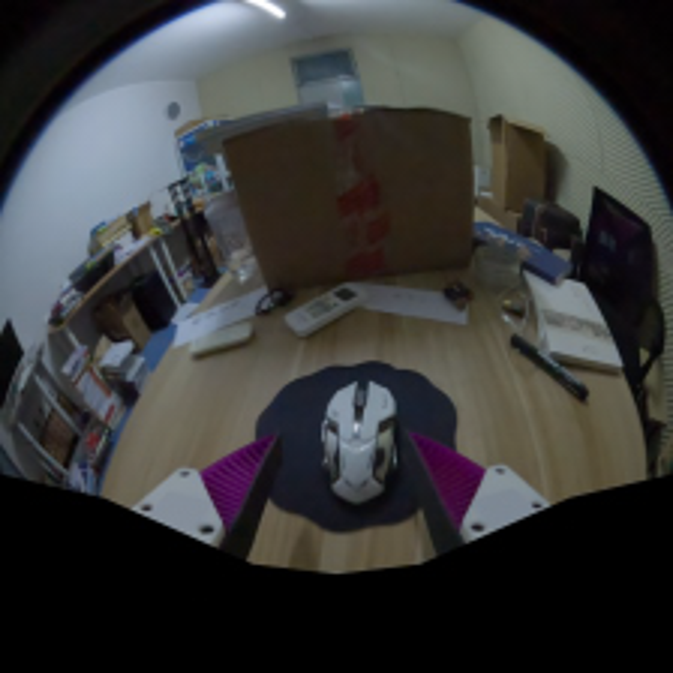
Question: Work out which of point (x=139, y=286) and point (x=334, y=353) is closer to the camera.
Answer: For point (x=139, y=286) versus point (x=334, y=353), closer to the camera is point (x=334, y=353).

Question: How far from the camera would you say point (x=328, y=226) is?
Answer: In camera coordinates, point (x=328, y=226) has a depth of 41.8 cm.

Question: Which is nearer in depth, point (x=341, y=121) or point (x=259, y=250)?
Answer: Between point (x=341, y=121) and point (x=259, y=250), the lens is nearest to point (x=341, y=121).

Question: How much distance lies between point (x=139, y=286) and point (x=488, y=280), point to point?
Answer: The distance of point (x=139, y=286) from point (x=488, y=280) is about 220.8 cm.

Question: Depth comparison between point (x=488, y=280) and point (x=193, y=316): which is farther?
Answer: Of point (x=488, y=280) and point (x=193, y=316), the more distant from the viewpoint is point (x=193, y=316).

